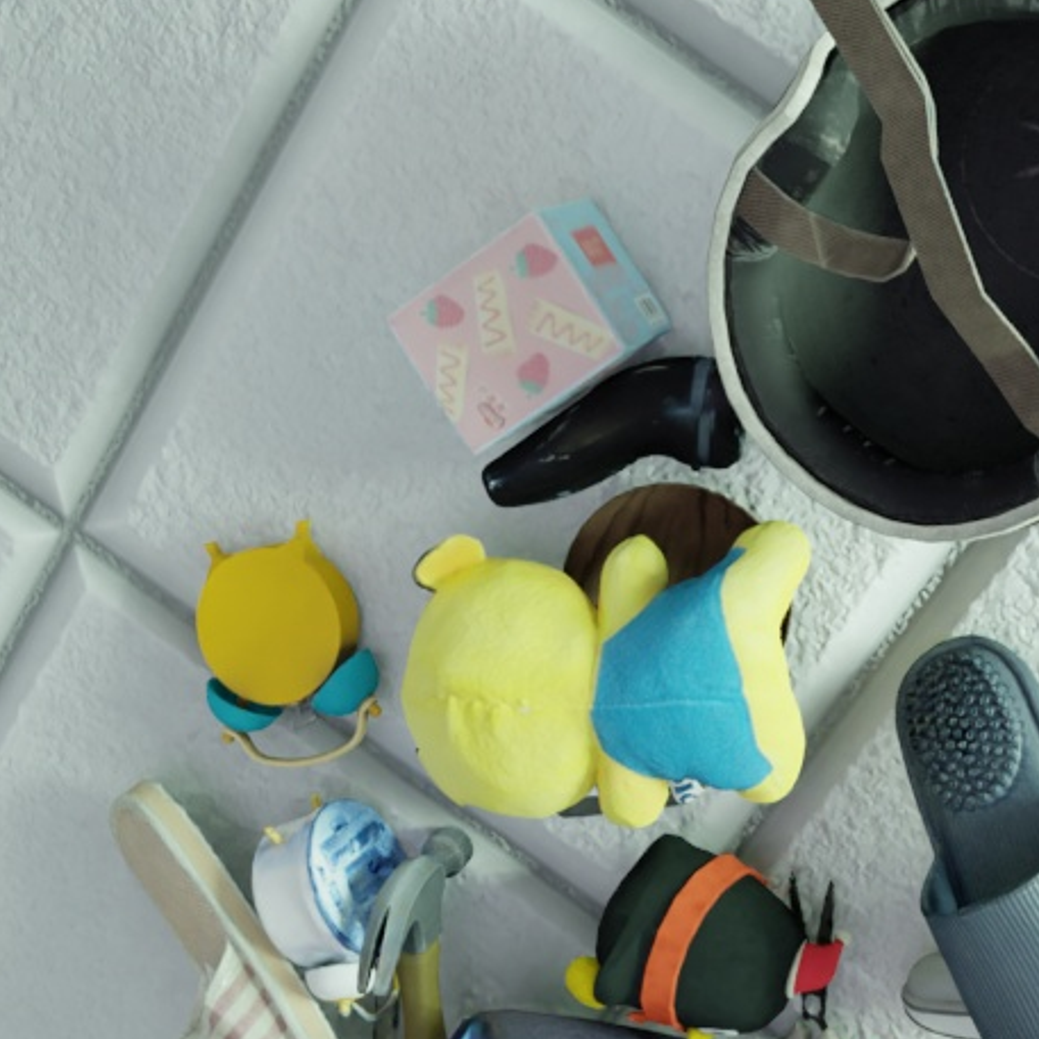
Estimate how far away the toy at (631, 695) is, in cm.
102.3
